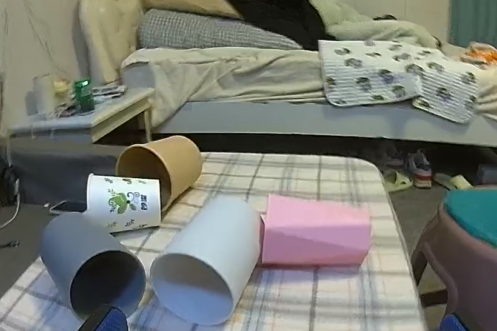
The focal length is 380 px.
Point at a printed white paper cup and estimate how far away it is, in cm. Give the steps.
Location: (123, 203)
Edge pixels: (121, 232), (126, 177)
Span in pixels = sqrt((126 - 121)^2 + (232 - 177)^2) = 55 px
True span ≈ 6.0 cm
Distance from the camera = focal length * true span / span in pixels = 380 * 6.0 / 55 = 41.5 cm
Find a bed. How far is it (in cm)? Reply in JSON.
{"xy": [316, 85], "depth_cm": 147.3}
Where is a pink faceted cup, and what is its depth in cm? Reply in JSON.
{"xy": [316, 239], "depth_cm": 32.8}
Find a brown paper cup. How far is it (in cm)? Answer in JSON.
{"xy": [160, 163], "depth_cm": 44.5}
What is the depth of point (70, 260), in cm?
25.3
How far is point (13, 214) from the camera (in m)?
0.82
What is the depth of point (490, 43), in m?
2.60
